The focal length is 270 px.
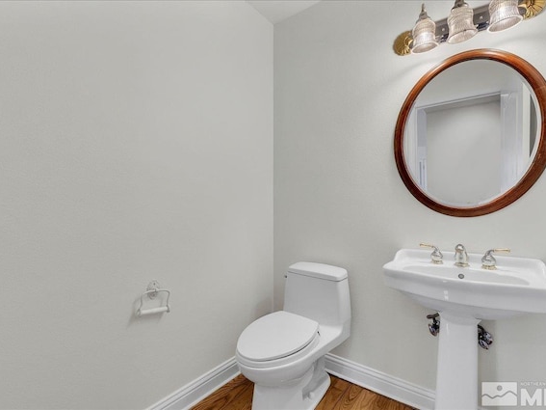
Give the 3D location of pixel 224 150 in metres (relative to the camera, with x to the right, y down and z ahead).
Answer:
(-0.30, -0.34, 1.72)

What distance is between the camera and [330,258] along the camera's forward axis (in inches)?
71.6

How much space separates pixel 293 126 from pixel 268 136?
20 centimetres

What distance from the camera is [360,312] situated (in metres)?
1.70

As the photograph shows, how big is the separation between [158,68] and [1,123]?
693 millimetres

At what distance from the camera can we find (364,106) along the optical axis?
1667 millimetres

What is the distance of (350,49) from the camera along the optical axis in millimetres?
1721

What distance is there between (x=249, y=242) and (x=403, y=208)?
3.26 feet

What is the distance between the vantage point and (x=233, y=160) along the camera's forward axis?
5.85 ft

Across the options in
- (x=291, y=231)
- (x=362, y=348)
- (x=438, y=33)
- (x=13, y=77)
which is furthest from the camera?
(x=291, y=231)

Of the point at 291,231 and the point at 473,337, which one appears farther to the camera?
the point at 291,231

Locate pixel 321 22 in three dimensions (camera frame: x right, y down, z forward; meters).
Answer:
(0.32, -1.23, 1.84)

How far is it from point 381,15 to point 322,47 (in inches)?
15.5

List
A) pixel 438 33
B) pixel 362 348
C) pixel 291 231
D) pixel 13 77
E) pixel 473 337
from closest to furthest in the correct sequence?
1. pixel 13 77
2. pixel 473 337
3. pixel 438 33
4. pixel 362 348
5. pixel 291 231

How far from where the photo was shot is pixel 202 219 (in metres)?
1.60

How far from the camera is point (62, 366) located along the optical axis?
3.55ft

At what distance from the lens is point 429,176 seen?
1474 millimetres

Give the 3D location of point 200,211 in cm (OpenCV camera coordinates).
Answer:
(-42, 4, 159)

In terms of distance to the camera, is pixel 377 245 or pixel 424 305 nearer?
pixel 424 305

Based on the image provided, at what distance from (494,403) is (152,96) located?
222cm

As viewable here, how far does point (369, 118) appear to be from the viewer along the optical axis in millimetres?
1652

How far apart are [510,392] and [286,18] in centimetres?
257

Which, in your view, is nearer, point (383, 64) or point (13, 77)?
point (13, 77)
